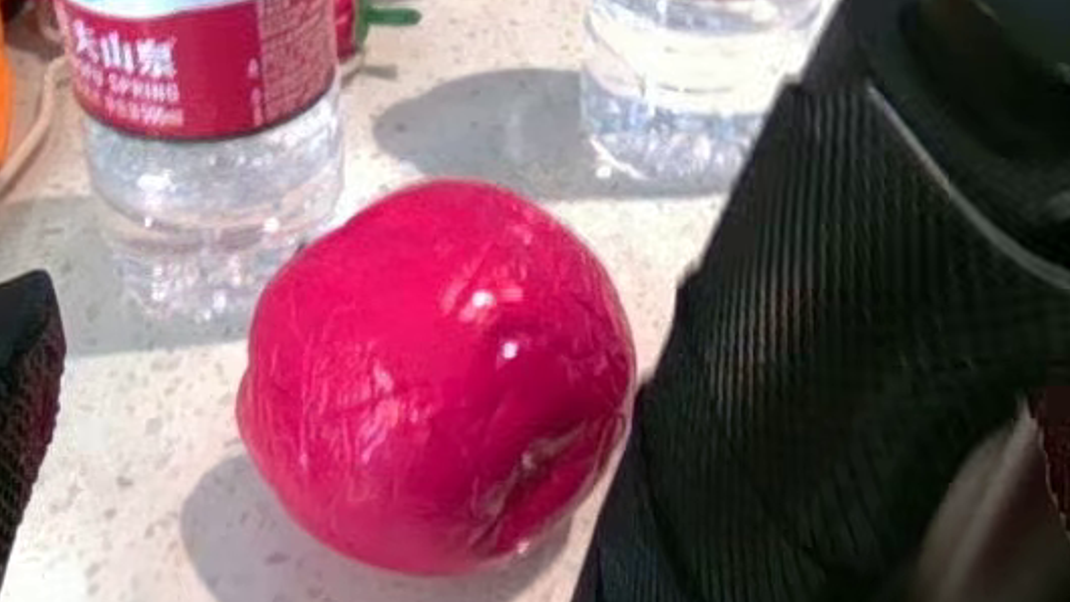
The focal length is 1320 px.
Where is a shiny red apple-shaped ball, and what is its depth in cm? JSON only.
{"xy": [445, 362], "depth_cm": 23.9}
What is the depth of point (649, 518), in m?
0.13
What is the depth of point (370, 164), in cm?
38.8
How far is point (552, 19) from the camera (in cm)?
44.5
